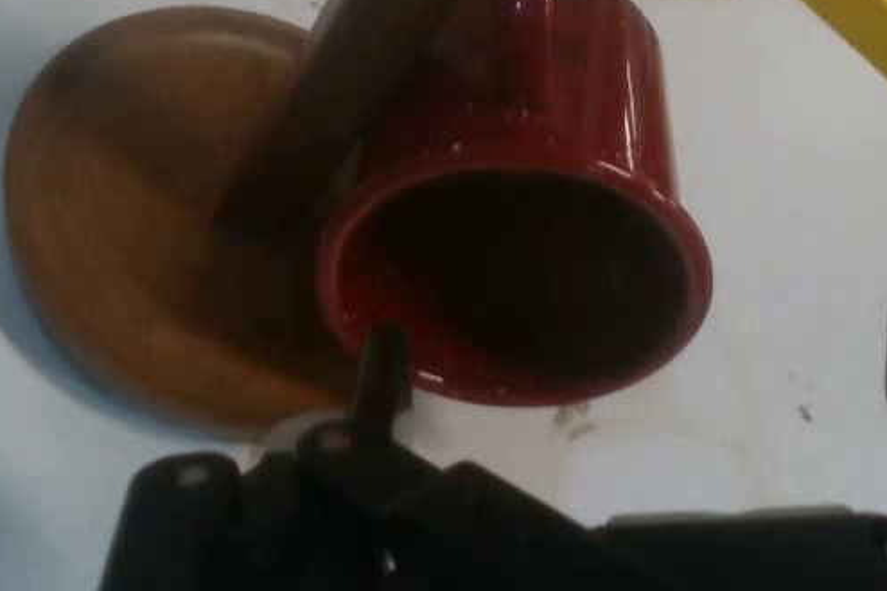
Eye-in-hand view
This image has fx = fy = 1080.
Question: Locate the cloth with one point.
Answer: cloth not found

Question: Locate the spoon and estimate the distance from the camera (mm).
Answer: spoon not visible

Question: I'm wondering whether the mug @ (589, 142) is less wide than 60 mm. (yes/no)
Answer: no

